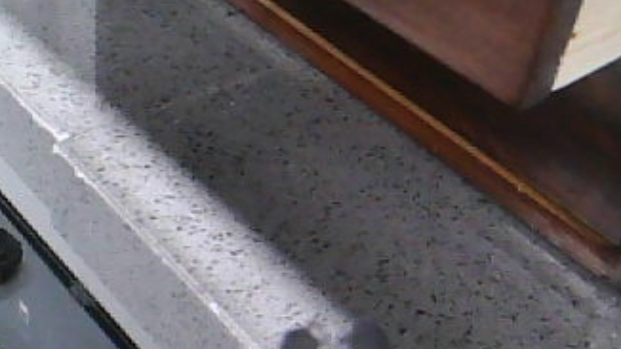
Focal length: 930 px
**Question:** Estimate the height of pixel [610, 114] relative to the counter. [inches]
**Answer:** 2.4 inches

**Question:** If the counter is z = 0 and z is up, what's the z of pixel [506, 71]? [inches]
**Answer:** 4.6 inches

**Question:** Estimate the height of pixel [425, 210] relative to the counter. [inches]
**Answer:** 0.0 inches

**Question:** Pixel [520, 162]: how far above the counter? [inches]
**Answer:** 0.9 inches

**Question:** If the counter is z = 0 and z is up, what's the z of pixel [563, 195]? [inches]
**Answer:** 0.9 inches

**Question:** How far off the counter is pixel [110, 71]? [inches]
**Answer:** 0.0 inches

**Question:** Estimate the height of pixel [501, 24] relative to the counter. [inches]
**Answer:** 4.9 inches

